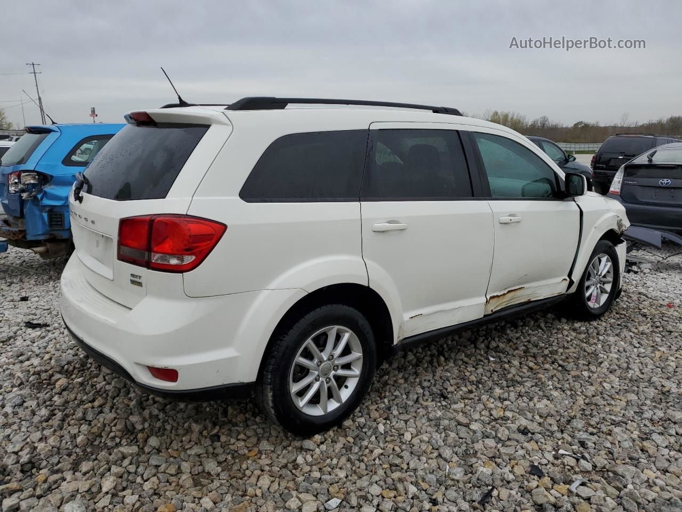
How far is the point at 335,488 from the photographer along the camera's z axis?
2.63 meters

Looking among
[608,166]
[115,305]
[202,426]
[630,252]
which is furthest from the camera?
[608,166]

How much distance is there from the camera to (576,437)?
3.04 meters

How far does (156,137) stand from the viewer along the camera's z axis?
2715mm

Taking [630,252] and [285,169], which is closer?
[285,169]

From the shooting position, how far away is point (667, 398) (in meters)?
3.51

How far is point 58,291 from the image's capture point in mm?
5785

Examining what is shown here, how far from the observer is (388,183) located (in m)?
3.06

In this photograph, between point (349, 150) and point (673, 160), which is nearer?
point (349, 150)

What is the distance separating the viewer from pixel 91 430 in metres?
3.04

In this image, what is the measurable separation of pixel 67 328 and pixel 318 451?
5.13 ft

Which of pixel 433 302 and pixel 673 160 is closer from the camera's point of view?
pixel 433 302

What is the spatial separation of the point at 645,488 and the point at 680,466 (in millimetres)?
327

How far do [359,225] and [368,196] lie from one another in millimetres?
209

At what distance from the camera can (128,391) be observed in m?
3.44

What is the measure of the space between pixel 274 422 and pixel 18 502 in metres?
1.22

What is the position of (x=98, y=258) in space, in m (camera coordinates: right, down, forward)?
(-1.27, 0.01, 2.77)

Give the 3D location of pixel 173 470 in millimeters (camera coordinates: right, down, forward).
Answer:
(-864, 1106, 2734)

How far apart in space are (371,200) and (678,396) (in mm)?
2498

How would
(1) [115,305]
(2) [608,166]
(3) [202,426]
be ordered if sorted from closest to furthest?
(1) [115,305] < (3) [202,426] < (2) [608,166]

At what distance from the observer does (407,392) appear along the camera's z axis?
3527 mm

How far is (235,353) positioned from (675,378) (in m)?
3.19

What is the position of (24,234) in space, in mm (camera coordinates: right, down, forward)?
(-3530, -235, 5895)
